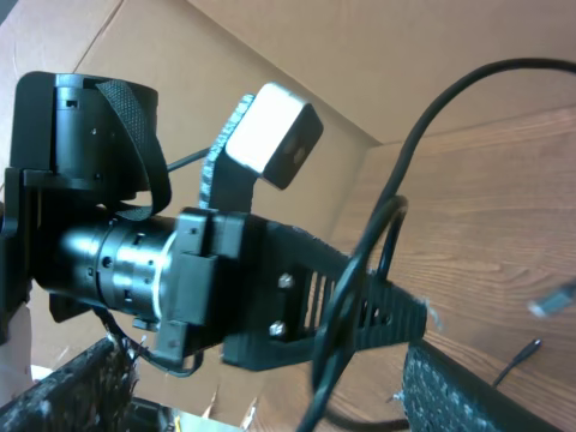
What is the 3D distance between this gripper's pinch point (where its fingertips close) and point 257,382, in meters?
0.911

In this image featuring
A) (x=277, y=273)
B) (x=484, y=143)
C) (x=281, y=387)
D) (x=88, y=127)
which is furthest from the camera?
(x=281, y=387)

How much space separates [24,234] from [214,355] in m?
0.751

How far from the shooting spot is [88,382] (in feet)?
0.225

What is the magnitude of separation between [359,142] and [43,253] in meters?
0.903

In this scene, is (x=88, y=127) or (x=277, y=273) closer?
(x=277, y=273)

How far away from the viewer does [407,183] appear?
2.696 ft

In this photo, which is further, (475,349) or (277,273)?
(475,349)

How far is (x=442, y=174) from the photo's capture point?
2.429 ft

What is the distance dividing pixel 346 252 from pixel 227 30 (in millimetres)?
545

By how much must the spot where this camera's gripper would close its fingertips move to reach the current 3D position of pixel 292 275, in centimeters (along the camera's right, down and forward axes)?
(0.6, -0.8, 7.7)

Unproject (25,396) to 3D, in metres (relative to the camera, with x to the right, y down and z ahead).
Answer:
(-0.042, 0.029, 0.059)

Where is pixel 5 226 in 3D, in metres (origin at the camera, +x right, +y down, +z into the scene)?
(-0.141, 0.005, 0.187)

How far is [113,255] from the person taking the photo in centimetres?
19.0

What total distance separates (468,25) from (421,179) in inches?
12.53

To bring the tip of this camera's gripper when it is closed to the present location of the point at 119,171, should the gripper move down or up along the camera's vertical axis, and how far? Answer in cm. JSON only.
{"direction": "up", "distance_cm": 5.9}

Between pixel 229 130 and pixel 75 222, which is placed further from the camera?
pixel 75 222

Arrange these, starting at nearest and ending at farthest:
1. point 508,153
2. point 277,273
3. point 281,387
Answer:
point 277,273
point 508,153
point 281,387

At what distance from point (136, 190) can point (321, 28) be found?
56.4cm

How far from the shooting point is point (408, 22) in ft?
1.861

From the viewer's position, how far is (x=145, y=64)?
806 millimetres

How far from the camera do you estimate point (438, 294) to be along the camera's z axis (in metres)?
0.624

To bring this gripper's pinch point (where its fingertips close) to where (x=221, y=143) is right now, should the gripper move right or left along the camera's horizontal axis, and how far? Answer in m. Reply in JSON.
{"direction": "left", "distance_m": 0.028}

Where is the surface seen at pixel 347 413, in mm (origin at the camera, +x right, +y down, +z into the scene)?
(101, 338, 669)

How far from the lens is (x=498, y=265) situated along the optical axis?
558 millimetres

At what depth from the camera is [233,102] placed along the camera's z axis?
88.5 centimetres

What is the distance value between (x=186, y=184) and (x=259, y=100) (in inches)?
27.45
